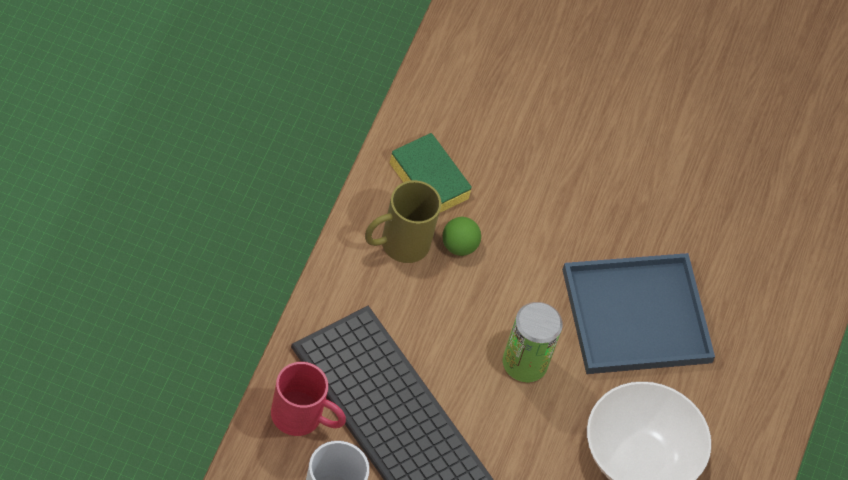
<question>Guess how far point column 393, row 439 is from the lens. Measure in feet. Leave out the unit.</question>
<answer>12.5</answer>
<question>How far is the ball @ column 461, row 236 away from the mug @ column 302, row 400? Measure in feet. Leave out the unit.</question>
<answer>1.1</answer>
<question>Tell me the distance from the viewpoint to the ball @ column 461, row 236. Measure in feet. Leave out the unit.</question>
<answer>13.0</answer>
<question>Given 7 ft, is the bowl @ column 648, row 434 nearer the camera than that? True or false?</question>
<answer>False.</answer>
